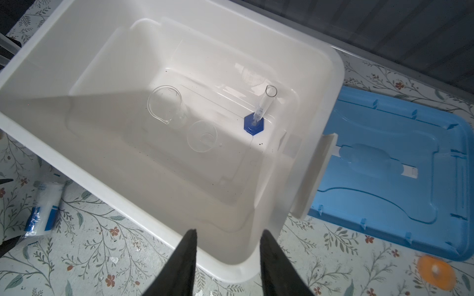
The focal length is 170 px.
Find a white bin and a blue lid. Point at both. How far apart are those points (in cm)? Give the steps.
White bin: pixel (107, 49), depth ~ 25.4 cm
Blue lid: pixel (394, 190), depth ~ 30.0 cm
Difference across the image ~ 53.0 cm
Depth difference = 30.0 - 25.4 = 4.6 cm
Total distance = sqrt(difference across the image**2 + depth difference**2) = sqrt(53.0**2 + 4.6**2) = 53.2 cm
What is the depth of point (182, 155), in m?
0.327
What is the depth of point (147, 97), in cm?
35.6
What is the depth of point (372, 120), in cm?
32.8
